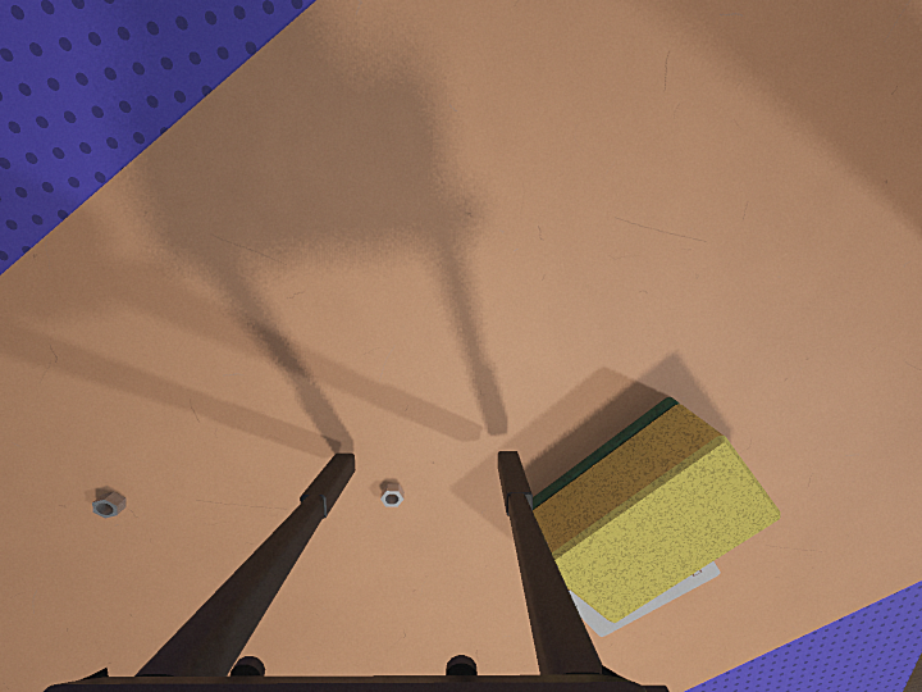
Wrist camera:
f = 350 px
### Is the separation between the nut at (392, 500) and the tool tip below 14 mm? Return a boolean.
false

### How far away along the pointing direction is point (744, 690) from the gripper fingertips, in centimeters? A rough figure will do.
8

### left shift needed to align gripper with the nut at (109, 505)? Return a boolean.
true

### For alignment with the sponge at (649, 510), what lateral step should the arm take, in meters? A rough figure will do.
0.09 to the right

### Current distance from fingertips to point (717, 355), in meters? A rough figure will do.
0.14

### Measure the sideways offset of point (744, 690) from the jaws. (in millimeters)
232 to the right

